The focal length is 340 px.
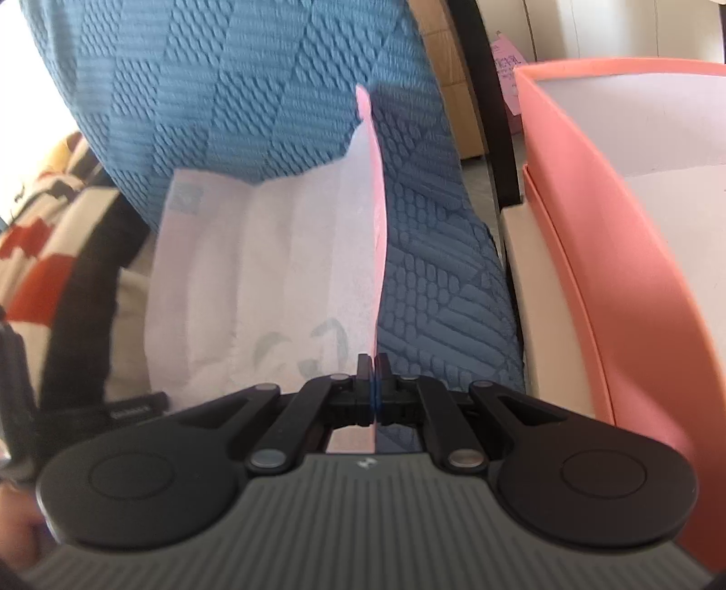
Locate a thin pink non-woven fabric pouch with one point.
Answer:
(290, 272)

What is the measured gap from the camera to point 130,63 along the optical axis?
21.0 cm

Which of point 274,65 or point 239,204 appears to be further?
point 239,204

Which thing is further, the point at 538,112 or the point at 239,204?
the point at 239,204

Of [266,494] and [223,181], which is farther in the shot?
[223,181]

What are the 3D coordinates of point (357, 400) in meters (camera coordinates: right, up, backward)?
(-0.004, -0.031, -0.095)

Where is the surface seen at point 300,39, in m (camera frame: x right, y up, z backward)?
(-0.055, 0.198, -0.205)

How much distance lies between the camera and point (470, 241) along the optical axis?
0.255m

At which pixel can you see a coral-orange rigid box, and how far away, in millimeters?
(603, 254), 135 millimeters

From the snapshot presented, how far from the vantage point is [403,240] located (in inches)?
10.68

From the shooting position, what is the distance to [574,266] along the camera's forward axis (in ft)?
0.605

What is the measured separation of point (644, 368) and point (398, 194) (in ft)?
0.775

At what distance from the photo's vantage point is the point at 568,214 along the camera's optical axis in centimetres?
17.3

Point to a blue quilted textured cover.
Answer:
(254, 90)

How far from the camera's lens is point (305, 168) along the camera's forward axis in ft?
0.980

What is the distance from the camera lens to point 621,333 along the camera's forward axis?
0.127m

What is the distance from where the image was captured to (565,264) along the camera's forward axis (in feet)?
0.658

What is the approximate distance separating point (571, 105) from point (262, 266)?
0.301 metres

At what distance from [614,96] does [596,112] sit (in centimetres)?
2.3

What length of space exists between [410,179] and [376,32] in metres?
0.131
